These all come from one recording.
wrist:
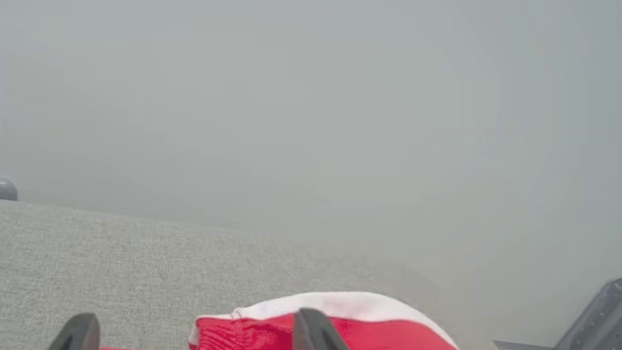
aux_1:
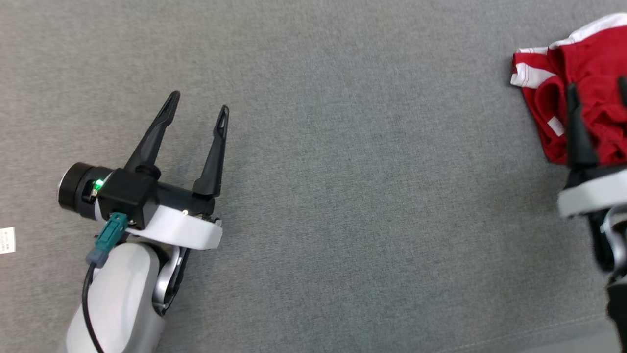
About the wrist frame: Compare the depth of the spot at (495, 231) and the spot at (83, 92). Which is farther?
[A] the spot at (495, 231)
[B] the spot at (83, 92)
[A] the spot at (495, 231)
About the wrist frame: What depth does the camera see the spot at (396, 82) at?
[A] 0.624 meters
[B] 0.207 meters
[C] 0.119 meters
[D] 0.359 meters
[A] 0.624 meters
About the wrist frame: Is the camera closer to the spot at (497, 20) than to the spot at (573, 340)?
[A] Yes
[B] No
[A] Yes
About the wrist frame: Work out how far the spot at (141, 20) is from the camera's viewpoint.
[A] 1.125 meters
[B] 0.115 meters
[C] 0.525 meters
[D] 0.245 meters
[C] 0.525 meters
